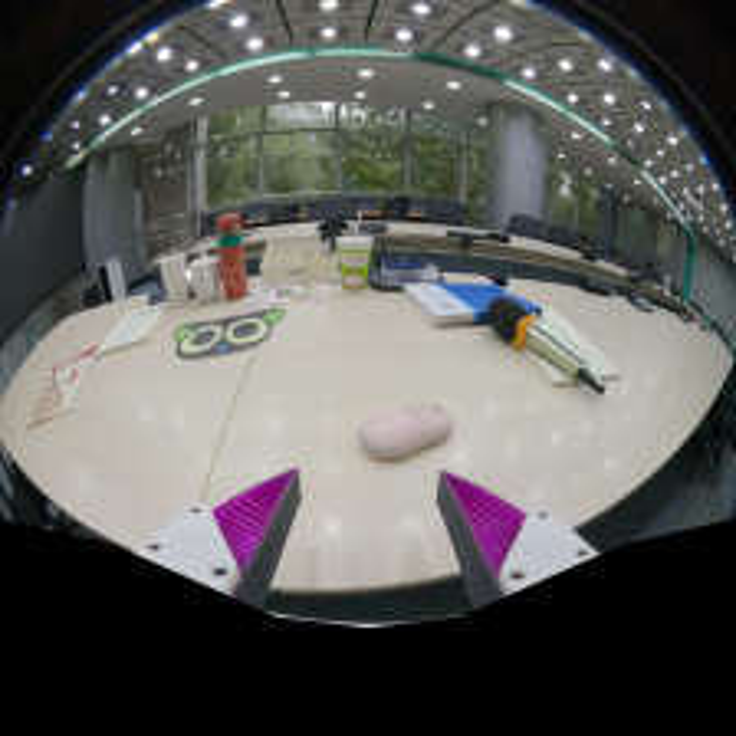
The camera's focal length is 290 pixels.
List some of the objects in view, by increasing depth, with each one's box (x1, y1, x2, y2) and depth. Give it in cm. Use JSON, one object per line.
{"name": "pink computer mouse", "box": [361, 401, 453, 457], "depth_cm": 28.0}
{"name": "black and silver microphone", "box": [486, 296, 605, 394], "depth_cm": 44.7}
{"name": "cat face mouse pad", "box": [174, 309, 286, 358], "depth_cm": 50.4}
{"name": "white paper", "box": [99, 306, 164, 355], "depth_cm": 53.2}
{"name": "red bottle", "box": [217, 214, 246, 299], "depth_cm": 56.7}
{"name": "blue and white book", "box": [404, 283, 542, 325], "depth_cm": 57.4}
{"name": "white mug", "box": [161, 253, 187, 306], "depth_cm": 58.3}
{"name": "white mug", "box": [191, 256, 220, 302], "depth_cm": 60.4}
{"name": "white paper", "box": [246, 283, 329, 306], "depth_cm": 70.1}
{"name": "black office chair", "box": [381, 194, 411, 220], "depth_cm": 267.8}
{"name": "black office chair", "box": [427, 197, 470, 227], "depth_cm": 286.9}
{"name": "black office chair", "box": [506, 214, 542, 240], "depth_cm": 292.6}
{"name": "black office chair", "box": [542, 223, 578, 246], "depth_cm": 331.8}

